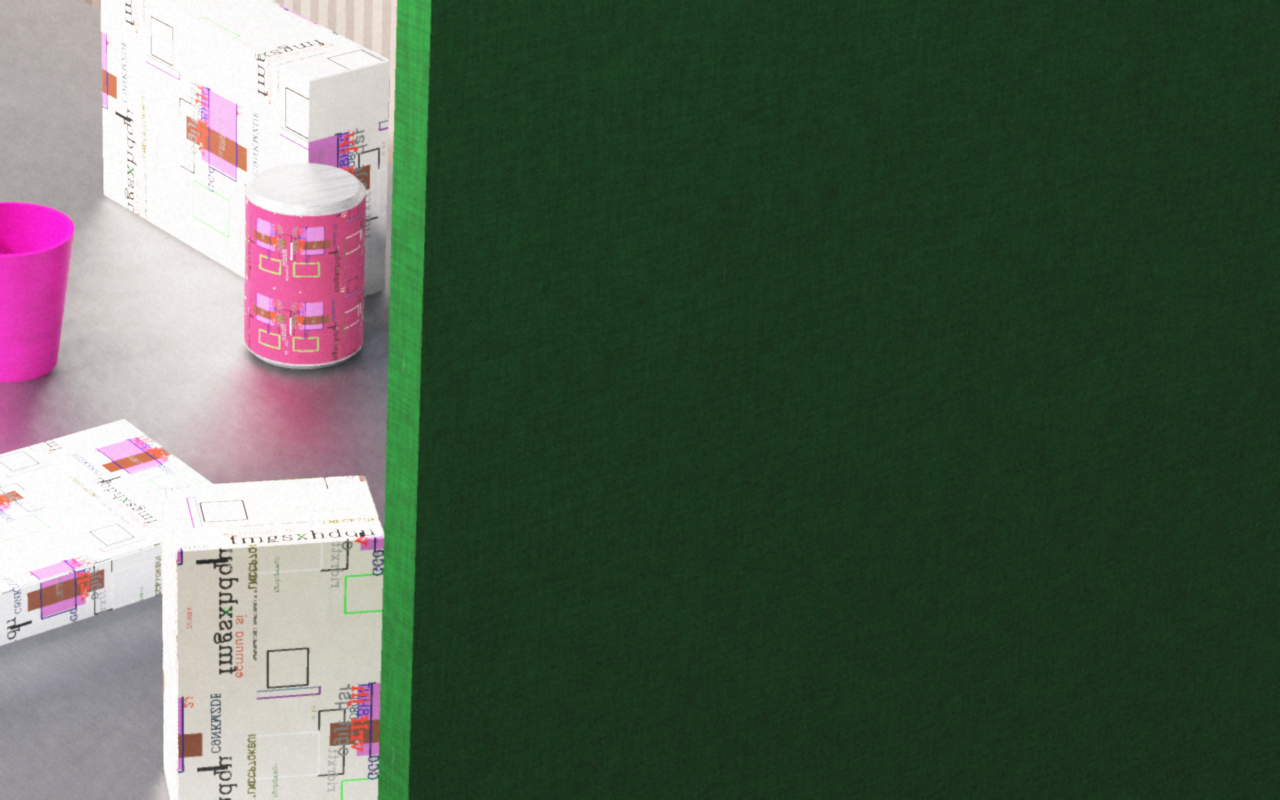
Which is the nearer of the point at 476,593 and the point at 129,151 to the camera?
the point at 476,593

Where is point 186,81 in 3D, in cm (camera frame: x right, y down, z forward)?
(-29.4, -20.6, 228.4)

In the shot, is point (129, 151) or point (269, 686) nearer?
point (269, 686)

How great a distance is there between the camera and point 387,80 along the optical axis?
2221mm

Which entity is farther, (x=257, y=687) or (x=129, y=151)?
(x=129, y=151)

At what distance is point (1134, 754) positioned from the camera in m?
1.785

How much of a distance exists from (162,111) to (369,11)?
1.547 feet

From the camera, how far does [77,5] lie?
2.719 metres

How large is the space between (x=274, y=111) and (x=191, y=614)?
0.621m

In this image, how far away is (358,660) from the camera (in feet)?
5.563

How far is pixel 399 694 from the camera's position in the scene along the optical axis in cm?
141.4

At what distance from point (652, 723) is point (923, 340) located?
0.205 meters

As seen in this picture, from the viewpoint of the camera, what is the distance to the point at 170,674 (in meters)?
1.711

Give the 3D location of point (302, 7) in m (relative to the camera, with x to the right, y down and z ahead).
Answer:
(-0.271, -0.315, 2.830)

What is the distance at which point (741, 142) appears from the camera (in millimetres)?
1415

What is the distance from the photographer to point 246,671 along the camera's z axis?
5.526 feet

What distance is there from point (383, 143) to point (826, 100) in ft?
2.738
